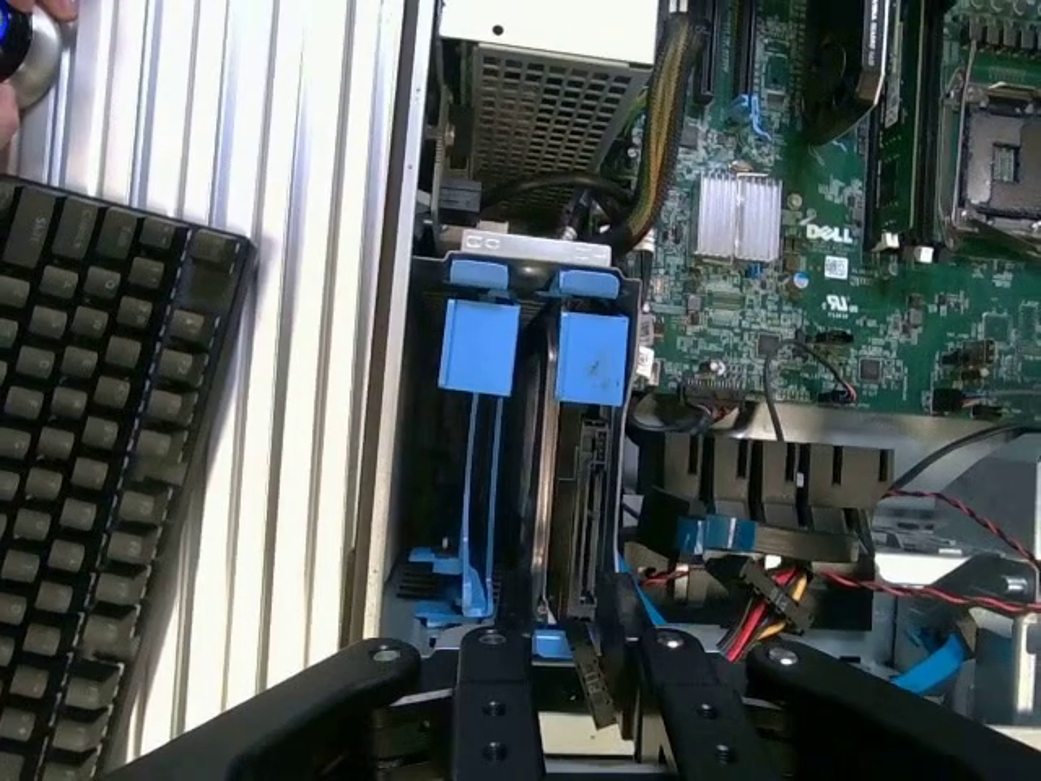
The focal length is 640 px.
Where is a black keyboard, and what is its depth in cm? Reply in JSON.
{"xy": [121, 300], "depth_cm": 29.7}
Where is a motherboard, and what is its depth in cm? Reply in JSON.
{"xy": [872, 244], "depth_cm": 34.0}
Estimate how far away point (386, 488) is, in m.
0.168
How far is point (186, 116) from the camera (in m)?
0.338
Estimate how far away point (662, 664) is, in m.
0.096
